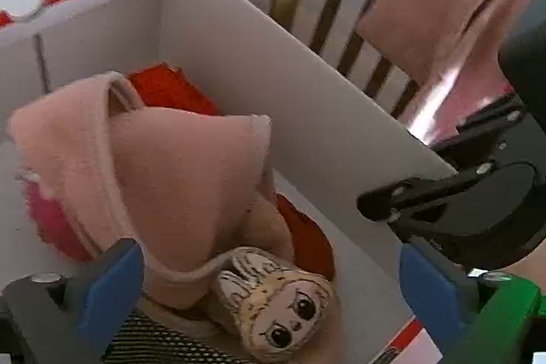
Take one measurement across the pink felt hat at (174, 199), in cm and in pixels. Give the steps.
Physical size ≈ 10.8 cm
Endpoints: (115, 73), (211, 279)
Apparent size = √((211 - 115)² + (279 - 73)²) = 227 px
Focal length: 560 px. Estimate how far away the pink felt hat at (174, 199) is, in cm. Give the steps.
Depth = focal length × physical size / apparent size = 560 × 10.8 / 227 = 26.6 cm
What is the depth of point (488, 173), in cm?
21.5
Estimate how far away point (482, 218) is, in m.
0.189
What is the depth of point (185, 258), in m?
0.260
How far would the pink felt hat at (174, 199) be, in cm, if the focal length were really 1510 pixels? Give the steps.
Depth = focal length × physical size / apparent size = 1510 × 10.8 / 227 = 71.8 cm
